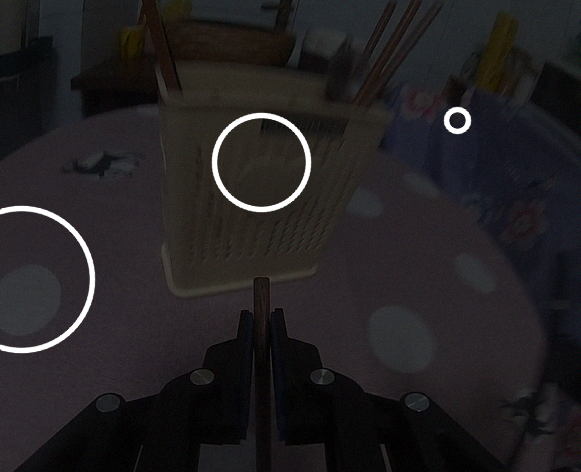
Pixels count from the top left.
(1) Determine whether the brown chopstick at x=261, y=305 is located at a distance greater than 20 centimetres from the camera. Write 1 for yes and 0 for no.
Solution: 0
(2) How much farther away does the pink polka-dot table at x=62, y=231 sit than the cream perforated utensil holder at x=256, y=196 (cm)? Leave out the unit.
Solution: 5.1
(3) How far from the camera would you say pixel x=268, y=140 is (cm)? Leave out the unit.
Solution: 15.5
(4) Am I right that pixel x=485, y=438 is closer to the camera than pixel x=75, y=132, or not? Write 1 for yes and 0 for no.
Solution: 1
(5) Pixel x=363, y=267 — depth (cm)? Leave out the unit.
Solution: 30.4
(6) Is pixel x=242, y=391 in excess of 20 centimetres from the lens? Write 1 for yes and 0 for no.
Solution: 0
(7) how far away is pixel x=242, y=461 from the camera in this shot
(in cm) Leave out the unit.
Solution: 14.7
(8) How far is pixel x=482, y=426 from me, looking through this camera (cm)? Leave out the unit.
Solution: 19.3
